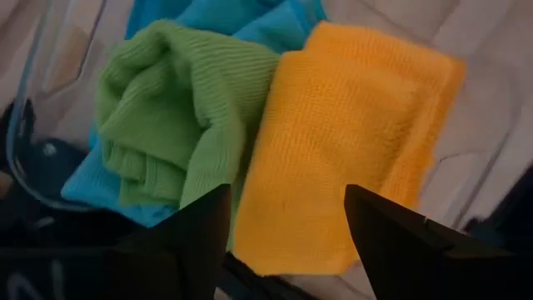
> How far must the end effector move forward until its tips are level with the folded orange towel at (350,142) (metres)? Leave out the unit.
0.029
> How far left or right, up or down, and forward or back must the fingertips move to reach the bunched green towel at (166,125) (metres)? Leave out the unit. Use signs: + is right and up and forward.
-0.061, 0.022, 0.035
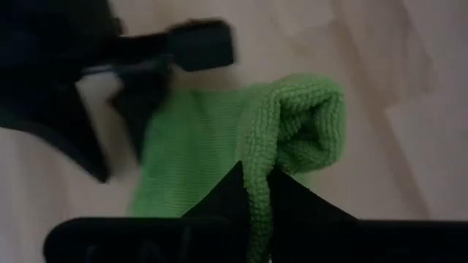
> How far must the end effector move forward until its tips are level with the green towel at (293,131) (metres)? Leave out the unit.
0.011
